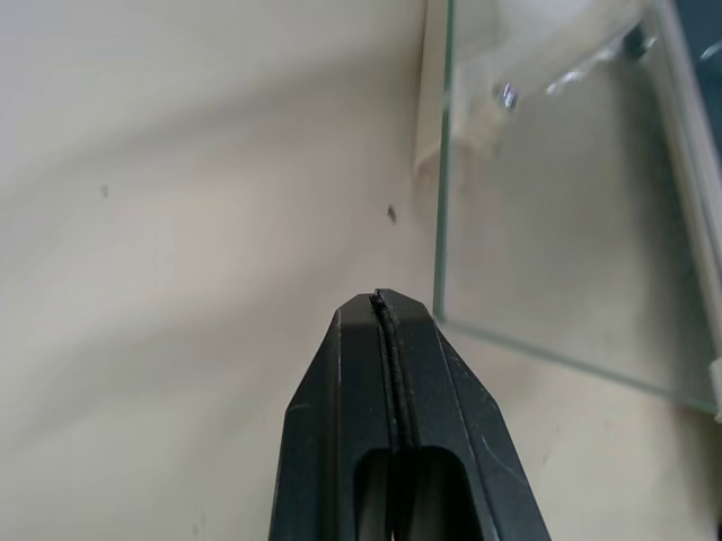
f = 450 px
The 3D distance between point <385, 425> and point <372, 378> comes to 0.8 cm.
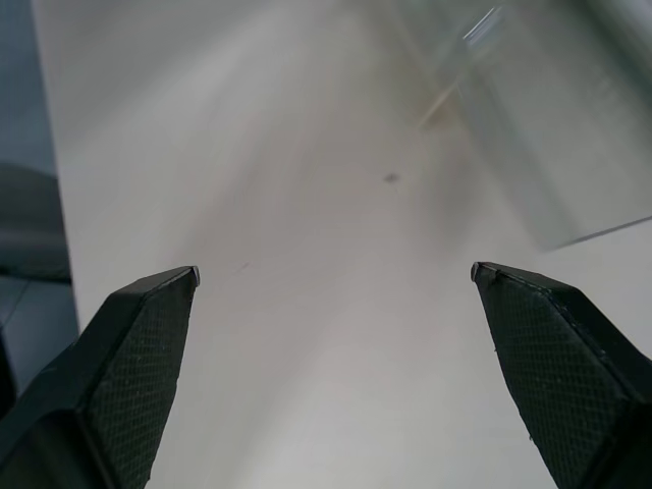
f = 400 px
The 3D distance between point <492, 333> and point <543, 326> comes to 2.3 cm.
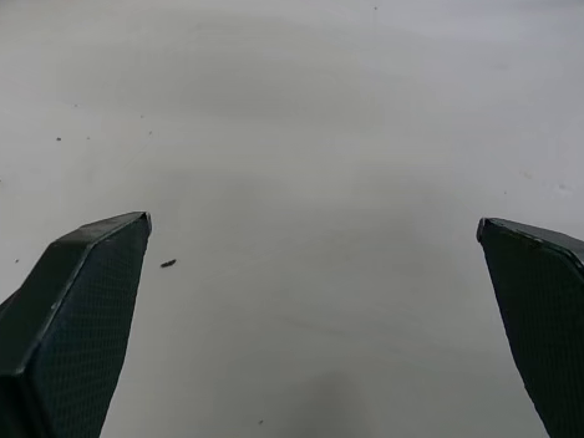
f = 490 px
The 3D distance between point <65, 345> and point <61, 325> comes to 0.3 cm.
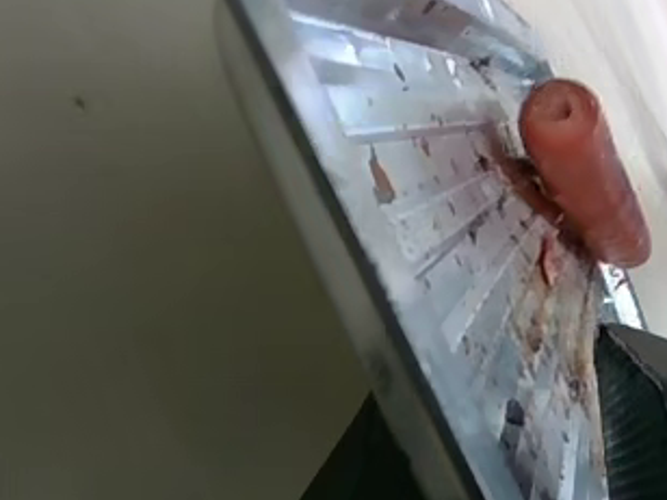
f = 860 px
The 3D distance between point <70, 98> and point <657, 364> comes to 6.4 cm.
